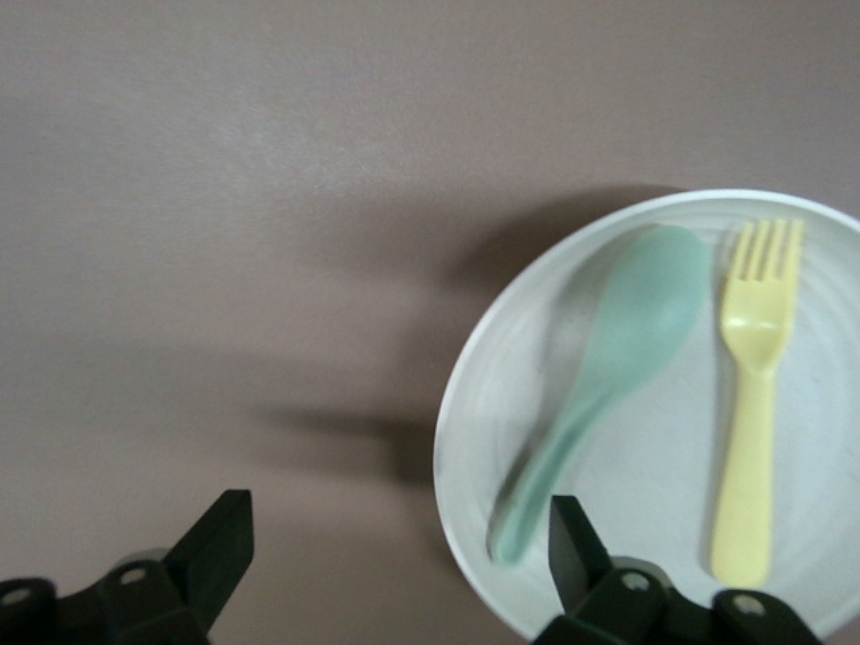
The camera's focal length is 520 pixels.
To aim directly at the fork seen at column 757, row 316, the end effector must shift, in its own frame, up.
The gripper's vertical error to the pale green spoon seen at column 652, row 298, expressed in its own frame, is 0.070 metres up.
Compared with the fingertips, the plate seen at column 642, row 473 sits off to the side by 0.100 metres right.
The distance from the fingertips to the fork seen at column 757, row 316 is 0.157 metres.
